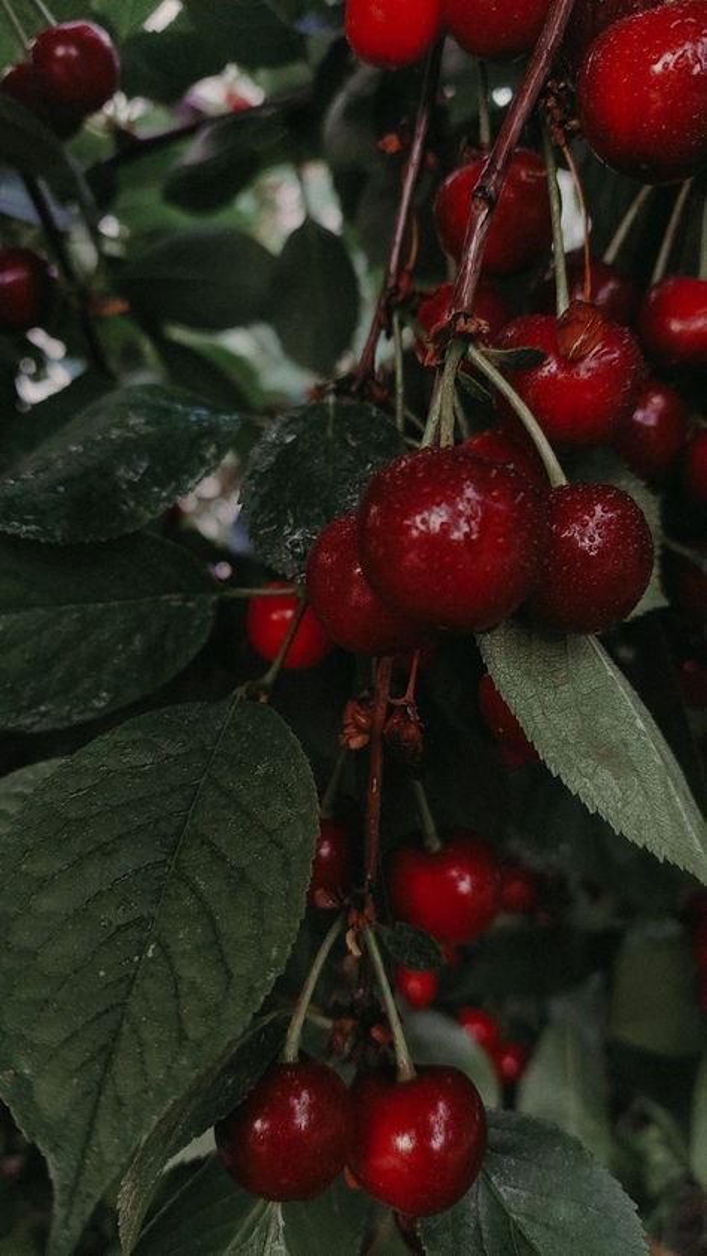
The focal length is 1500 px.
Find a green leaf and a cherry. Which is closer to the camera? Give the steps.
Green leaf: at (537, 1200), depth ≈ 22.5 cm
Cherry: at (451, 537), depth ≈ 16.8 cm
Depths: 16.8 < 22.5
Answer: cherry
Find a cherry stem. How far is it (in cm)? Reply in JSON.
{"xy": [391, 1010], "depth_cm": 21.2}
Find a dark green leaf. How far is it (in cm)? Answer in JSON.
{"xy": [312, 475], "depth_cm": 22.3}
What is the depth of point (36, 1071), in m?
0.171
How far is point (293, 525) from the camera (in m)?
0.218
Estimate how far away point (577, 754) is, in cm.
18.8
